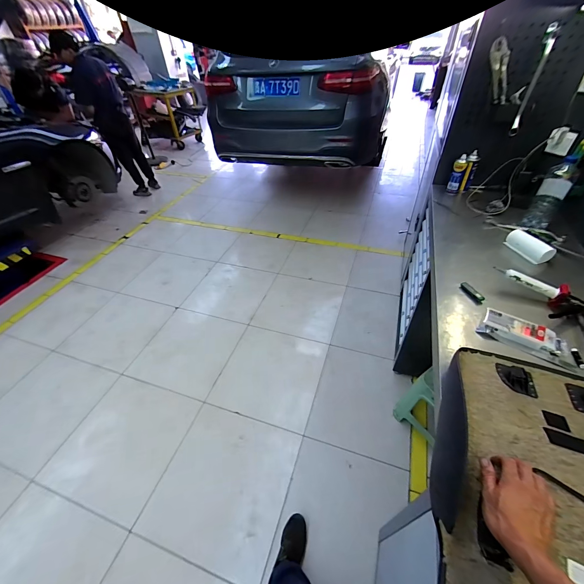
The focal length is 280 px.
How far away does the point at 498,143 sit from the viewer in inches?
46.47

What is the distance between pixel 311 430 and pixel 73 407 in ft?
4.370

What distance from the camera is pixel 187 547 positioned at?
45.47 inches

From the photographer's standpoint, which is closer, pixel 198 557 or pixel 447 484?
pixel 447 484

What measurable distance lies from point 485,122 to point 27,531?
2588 millimetres

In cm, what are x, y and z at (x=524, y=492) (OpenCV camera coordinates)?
(37.2, 32.0, 44.9)

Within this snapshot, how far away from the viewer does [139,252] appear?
2.342 metres

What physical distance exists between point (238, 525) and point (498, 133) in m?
1.983

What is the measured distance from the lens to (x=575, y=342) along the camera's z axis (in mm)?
802

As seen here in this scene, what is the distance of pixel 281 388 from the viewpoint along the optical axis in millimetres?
1638

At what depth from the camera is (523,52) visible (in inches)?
38.46

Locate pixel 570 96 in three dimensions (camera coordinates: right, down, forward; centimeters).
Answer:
(90.0, -63.1, 90.6)

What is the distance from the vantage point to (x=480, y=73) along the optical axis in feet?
3.529

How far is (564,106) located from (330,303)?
1.467 meters

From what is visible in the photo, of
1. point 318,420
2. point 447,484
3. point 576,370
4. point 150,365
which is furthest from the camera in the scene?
point 150,365

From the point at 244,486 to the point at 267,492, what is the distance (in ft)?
0.397

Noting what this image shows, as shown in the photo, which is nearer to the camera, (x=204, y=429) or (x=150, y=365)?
(x=204, y=429)

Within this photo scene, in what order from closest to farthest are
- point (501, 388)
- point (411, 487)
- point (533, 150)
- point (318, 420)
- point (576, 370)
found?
1. point (501, 388)
2. point (576, 370)
3. point (533, 150)
4. point (411, 487)
5. point (318, 420)

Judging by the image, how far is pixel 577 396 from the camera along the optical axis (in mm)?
668

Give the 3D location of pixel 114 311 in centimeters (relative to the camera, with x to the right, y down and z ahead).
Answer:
(-127.2, 14.0, 201.2)

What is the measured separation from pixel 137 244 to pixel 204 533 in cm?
213.5

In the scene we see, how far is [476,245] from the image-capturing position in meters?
1.195

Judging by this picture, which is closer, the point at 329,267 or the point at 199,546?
the point at 199,546
